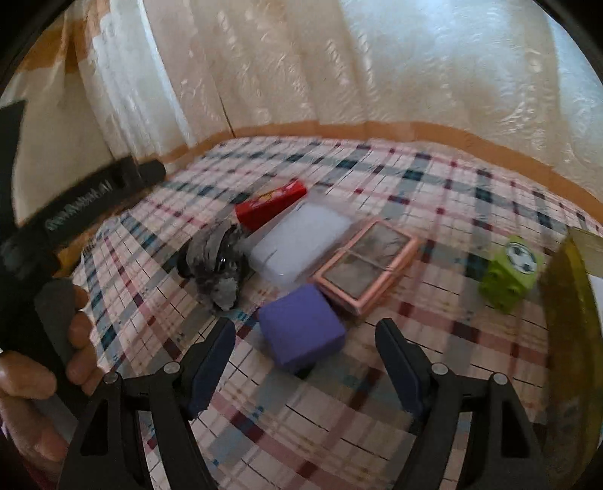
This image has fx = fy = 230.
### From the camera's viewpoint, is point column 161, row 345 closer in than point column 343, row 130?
yep

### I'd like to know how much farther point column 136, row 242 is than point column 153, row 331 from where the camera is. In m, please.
Depth difference is 0.105 m.

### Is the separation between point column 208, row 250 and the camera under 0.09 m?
nope

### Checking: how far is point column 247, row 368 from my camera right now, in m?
The depth is 0.126 m.

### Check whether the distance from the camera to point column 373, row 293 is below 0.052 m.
nope

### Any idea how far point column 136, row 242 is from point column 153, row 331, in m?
Best guess: 0.174 m.

